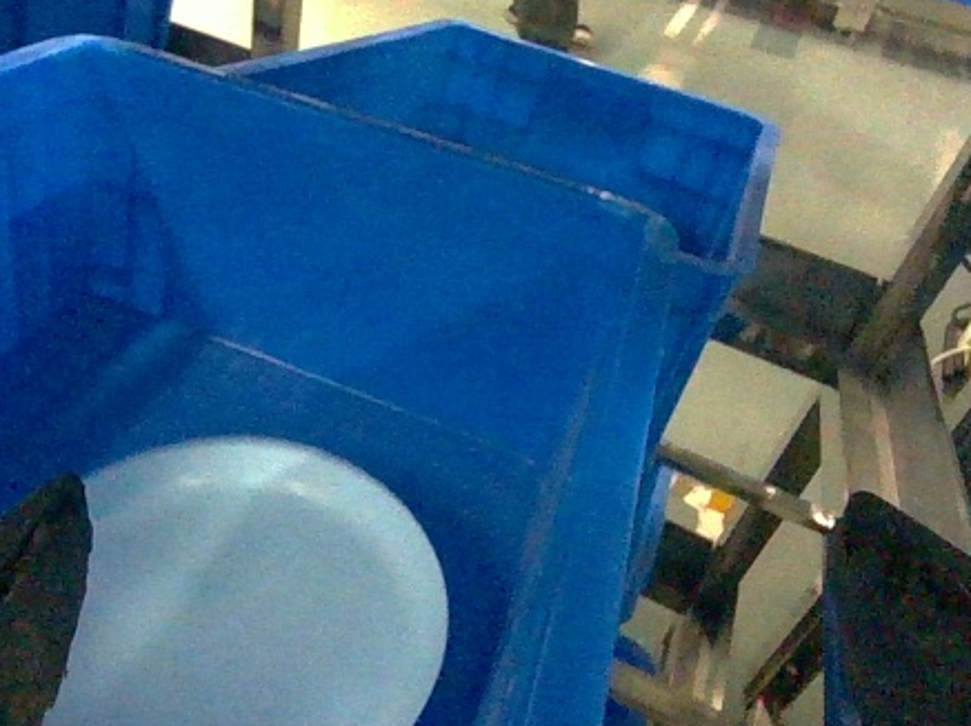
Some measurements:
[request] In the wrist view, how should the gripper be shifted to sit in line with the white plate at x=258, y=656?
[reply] left: 0.060 m, down: 0.237 m
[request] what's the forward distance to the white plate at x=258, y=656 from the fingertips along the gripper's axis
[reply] ~0.167 m
